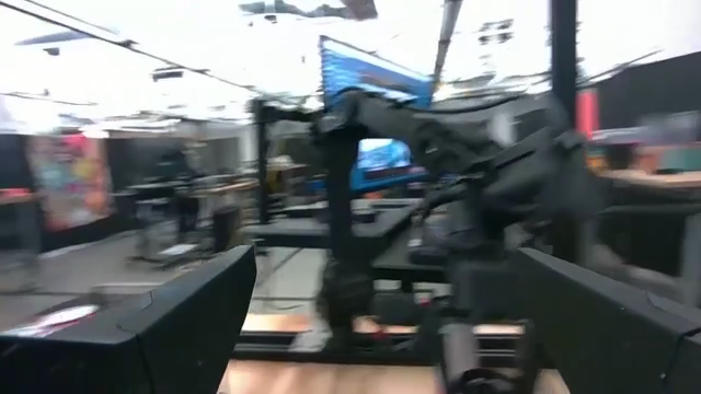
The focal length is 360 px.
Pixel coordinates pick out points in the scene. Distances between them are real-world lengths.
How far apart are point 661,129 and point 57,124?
235.11 inches

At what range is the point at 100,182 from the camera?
4388 mm

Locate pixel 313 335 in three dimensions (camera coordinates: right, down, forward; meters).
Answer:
(-0.076, 0.257, 0.672)

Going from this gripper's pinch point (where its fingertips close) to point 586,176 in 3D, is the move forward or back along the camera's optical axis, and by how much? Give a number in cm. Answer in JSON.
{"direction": "forward", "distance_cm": 16.7}

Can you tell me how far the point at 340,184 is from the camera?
0.566 meters

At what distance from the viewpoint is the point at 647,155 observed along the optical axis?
2.061 metres

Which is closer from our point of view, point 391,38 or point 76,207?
point 391,38

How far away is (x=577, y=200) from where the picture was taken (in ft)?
0.895

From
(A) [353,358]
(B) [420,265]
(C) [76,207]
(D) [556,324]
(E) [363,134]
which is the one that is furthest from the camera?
(C) [76,207]

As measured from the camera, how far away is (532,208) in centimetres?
28.7

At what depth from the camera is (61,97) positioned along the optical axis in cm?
431.9

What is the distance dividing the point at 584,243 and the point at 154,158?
4452 mm

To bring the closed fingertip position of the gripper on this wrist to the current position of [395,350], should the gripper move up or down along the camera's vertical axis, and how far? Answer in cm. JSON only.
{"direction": "down", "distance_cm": 23.6}

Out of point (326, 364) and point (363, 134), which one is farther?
point (326, 364)

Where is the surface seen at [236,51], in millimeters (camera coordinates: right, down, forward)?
(-1430, -1804, 4286)

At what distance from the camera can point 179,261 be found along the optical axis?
395.5 cm

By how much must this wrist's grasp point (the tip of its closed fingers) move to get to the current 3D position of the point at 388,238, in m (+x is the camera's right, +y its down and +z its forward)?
(0.093, 0.094, 0.950)

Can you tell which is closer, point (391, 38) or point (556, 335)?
point (556, 335)

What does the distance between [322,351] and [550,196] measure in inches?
18.90

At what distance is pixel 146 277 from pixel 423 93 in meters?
3.473

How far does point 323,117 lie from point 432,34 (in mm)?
3666

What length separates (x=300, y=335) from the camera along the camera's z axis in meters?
0.674

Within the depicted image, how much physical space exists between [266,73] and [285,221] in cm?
370.1

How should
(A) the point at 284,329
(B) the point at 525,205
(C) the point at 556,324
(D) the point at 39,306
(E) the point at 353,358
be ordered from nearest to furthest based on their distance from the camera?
(C) the point at 556,324, (B) the point at 525,205, (E) the point at 353,358, (A) the point at 284,329, (D) the point at 39,306

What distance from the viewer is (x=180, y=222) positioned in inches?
168.17

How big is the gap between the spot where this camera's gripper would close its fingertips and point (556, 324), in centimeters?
4.8

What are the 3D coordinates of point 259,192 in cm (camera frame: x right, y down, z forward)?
(-30.4, -2.6, 114.1)
